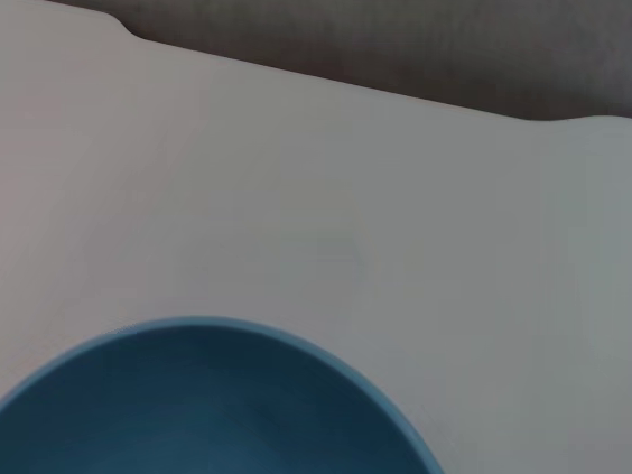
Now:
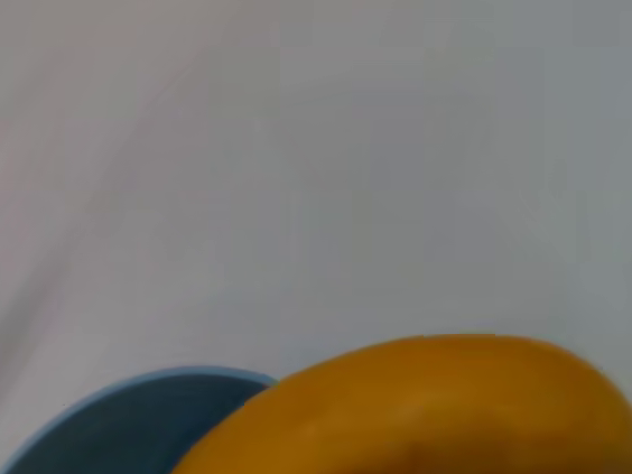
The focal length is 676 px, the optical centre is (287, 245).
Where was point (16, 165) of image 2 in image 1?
out of view
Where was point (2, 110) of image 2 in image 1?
out of view
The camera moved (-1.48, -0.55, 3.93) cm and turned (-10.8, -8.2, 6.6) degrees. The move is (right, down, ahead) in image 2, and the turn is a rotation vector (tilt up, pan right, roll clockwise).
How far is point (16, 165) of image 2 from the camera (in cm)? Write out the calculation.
Match in image 1: out of view, so can't triangulate
Depth ≈ 35.6 cm
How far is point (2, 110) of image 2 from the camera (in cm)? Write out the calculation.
Match in image 1: out of view, so can't triangulate
Depth ≈ 37.7 cm
